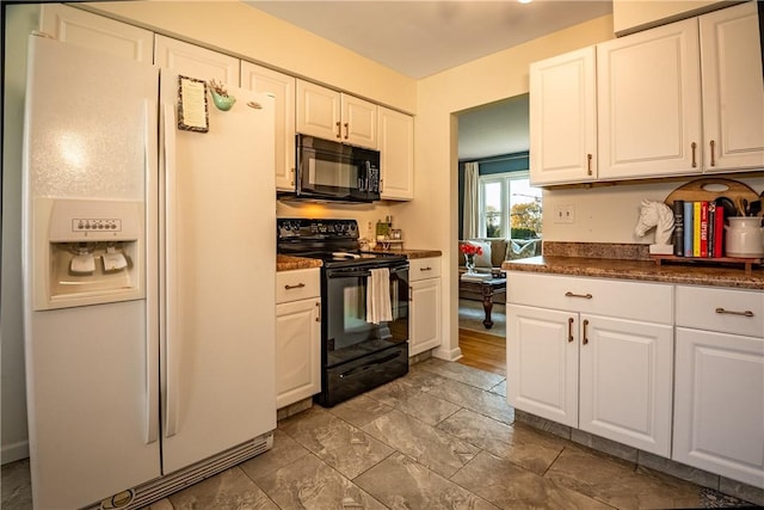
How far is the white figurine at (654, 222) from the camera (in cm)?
196.3
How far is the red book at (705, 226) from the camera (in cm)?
179.8
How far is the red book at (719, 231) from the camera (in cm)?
177.1
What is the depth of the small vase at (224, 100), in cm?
159.0
